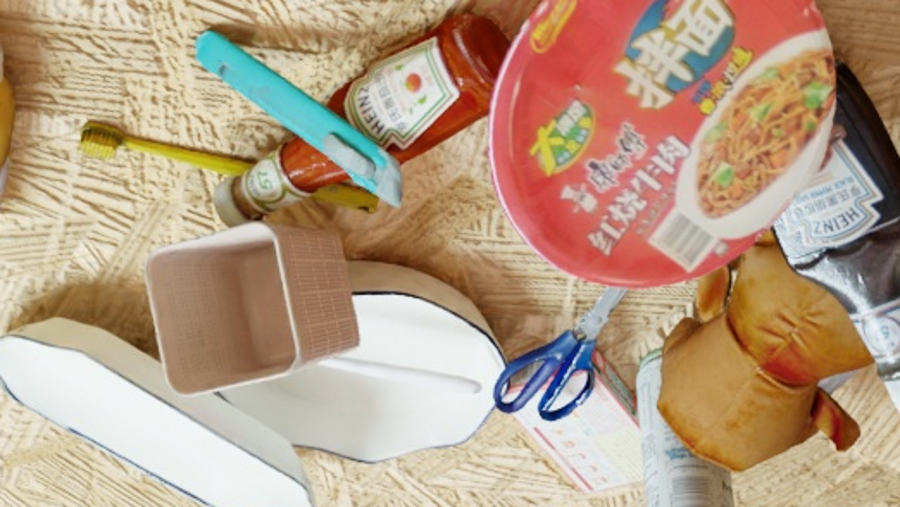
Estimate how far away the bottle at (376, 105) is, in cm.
90.9
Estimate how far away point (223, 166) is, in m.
0.968
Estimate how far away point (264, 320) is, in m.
0.916
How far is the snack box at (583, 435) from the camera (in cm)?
115.4
